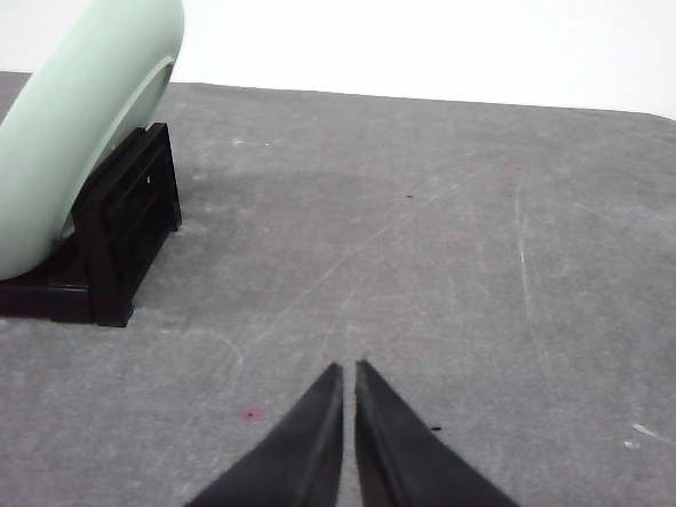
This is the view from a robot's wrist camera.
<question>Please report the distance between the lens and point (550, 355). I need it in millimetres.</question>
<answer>Around 296mm</answer>
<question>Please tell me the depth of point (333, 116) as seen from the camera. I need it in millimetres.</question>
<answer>Around 616mm</answer>
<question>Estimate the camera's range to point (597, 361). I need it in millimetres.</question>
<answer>Around 293mm</answer>
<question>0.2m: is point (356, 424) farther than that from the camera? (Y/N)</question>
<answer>N</answer>
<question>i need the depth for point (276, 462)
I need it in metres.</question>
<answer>Around 0.079m</answer>
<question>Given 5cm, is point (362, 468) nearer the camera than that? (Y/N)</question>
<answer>N</answer>
